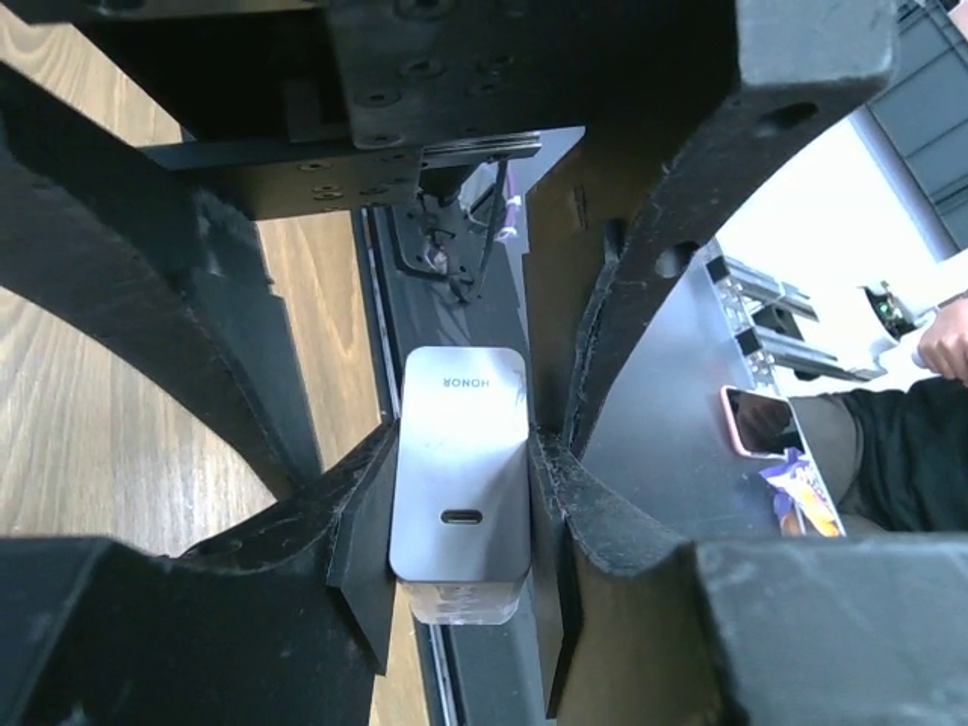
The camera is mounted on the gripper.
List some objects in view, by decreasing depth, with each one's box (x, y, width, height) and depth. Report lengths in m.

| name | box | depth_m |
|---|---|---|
| pink smartphone | [720, 386, 85, 74] | 0.657 |
| purple snack bag | [761, 448, 81, 89] | 0.617 |

